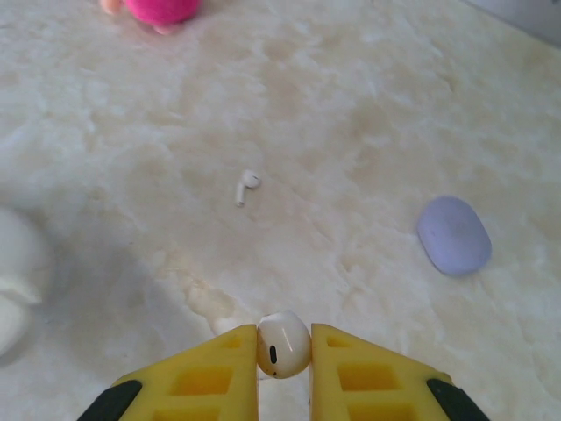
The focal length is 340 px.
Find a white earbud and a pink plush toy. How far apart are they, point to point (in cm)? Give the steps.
White earbud: pixel (283, 335), depth: about 8.1 cm
Pink plush toy: pixel (166, 15), depth: about 37.6 cm
Offset across the image: about 27.7 cm
Depth offset = 37.6 - 8.1 = 29.5 cm
Total distance = sqrt(offset across the image^2 + depth offset^2) = sqrt(27.7^2 + 29.5^2) = 40.5 cm
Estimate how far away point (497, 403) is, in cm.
22.5
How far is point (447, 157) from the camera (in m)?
0.306
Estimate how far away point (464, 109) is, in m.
0.327
